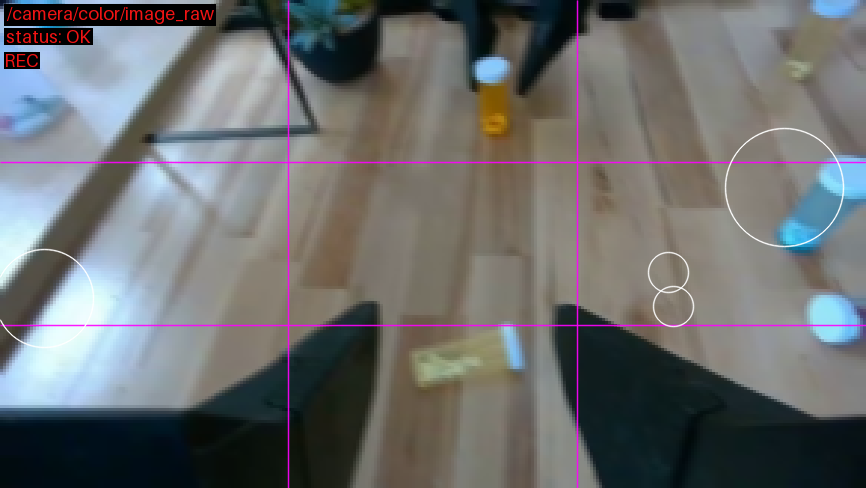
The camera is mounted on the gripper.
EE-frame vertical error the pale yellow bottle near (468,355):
down 101 mm
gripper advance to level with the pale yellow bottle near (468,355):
137 mm
